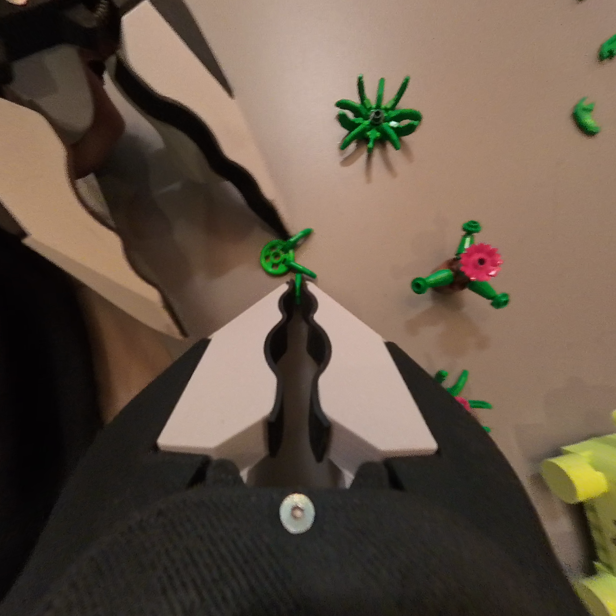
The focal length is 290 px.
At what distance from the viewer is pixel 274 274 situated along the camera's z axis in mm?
159

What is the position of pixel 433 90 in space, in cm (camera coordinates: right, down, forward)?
(6.7, -11.8, 16.2)

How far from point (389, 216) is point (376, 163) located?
1.20 inches

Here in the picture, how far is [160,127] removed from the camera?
0.140m

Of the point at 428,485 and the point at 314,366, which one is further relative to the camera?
the point at 314,366

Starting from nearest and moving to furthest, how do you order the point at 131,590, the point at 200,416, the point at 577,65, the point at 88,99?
the point at 131,590 < the point at 200,416 < the point at 88,99 < the point at 577,65

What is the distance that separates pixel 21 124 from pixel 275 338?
4.03 inches

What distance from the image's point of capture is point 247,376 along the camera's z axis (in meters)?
0.081

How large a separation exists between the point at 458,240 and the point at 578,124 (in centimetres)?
8.1

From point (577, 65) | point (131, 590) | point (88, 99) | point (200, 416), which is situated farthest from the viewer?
point (577, 65)

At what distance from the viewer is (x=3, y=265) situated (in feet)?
0.514

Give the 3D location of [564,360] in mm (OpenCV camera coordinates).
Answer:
(122, 25, 144)

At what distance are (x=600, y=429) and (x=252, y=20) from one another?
0.938ft

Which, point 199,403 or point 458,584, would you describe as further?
point 199,403

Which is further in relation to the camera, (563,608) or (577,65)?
(577,65)

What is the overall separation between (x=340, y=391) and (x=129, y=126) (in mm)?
204

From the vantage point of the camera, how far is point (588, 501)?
0.128 metres

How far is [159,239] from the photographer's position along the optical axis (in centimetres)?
16.9

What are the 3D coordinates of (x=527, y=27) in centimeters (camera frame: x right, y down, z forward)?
(11.5, -14.8, 16.0)

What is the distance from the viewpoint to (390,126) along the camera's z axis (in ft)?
0.510

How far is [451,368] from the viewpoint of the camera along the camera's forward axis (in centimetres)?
14.9

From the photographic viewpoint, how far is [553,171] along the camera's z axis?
152 mm

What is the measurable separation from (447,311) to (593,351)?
6.8 cm
